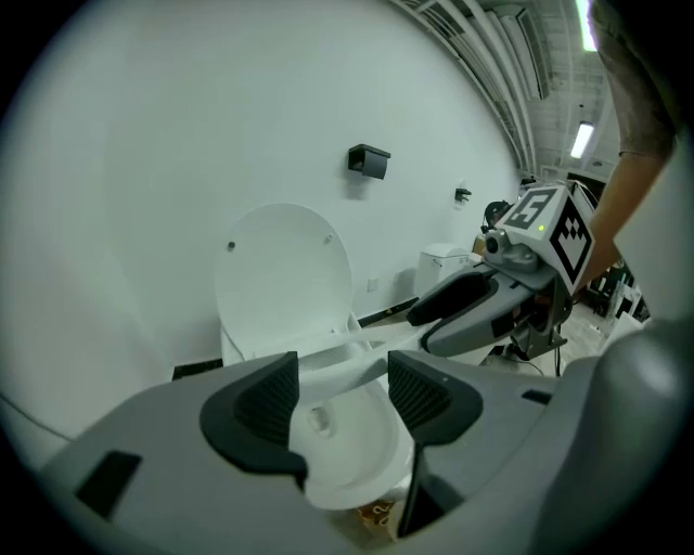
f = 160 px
Tell me the distance from the camera to the spot at pixel [407, 184]. In cm, please. Return JSON.
Answer: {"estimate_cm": 90.2}
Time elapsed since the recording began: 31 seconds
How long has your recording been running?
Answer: 31 seconds
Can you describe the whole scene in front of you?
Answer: You are looking past your grey and black gripper jaws at a white toilet with its lid up, set against a plain pale wall with a black holder mounted on it. On the right, a person's arm is next to another gripper that carries a block with black-and-white markers. Behind that are a white bin-like container, ceiling lights and a cluttered part of the room.
Give me the depth of the lid at pixel [283, 272]. In cm, please. Return JSON.
Answer: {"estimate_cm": 41.2}
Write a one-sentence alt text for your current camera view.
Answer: A fisheye view from a gripper's camera shows a white toilet with its lid raised against a pale wall, with a second gripper reaching in from the right.
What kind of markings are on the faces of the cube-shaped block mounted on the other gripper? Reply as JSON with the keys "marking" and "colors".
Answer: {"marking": "square fiducial-style patterns", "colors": ["black", "white"]}
How far does the point at pixel [369, 162] lie from the point of view of this shot? In cm, please. Return JSON.
Answer: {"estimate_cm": 62.2}
what's the gap in depth from the spot at pixel [286, 223] to the spot at pixel [342, 301]
In cm, please. Return JSON.
Answer: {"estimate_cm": 11.4}
